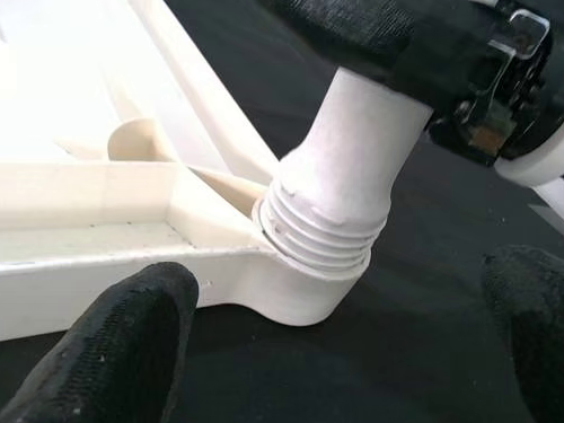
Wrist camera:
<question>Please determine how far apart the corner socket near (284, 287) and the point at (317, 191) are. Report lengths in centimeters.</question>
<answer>4.1</answer>
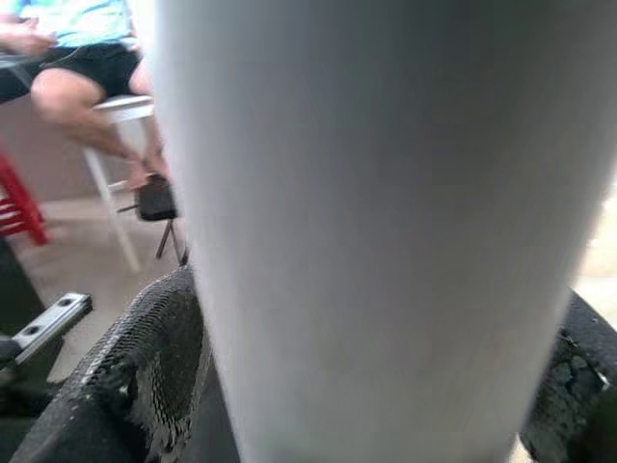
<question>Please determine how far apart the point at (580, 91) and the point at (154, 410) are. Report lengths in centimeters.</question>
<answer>7.1</answer>
